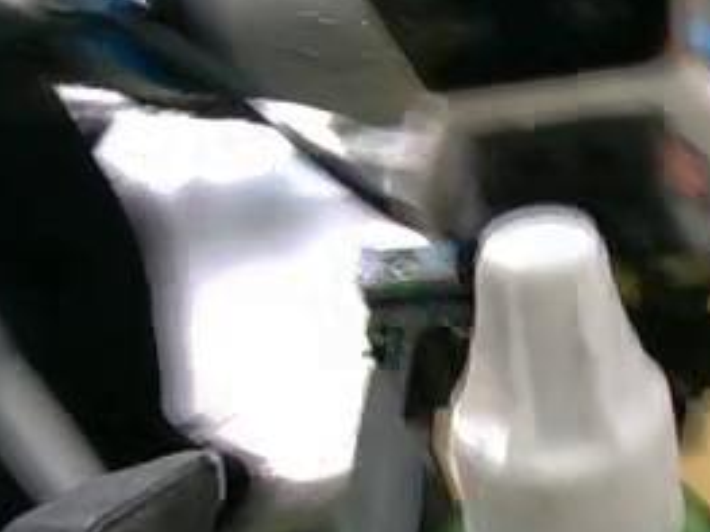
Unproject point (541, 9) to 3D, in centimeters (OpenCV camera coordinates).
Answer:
(2.5, -3.4, 14.3)

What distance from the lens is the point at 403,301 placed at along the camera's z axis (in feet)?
0.612

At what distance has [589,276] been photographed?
11.0cm

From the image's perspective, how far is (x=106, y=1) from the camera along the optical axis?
1.100ft

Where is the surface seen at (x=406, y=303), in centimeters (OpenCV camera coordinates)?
(0.9, 0.7, 18.6)

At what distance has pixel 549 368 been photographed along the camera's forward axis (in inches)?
4.20

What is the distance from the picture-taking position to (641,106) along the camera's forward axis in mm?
167

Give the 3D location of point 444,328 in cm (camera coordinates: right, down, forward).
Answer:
(1.6, 1.1, 18.4)

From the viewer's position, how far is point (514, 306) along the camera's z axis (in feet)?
0.352

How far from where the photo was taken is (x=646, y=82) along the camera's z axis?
162 mm

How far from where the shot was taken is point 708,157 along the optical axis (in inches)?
6.87

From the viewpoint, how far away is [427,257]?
18.9cm
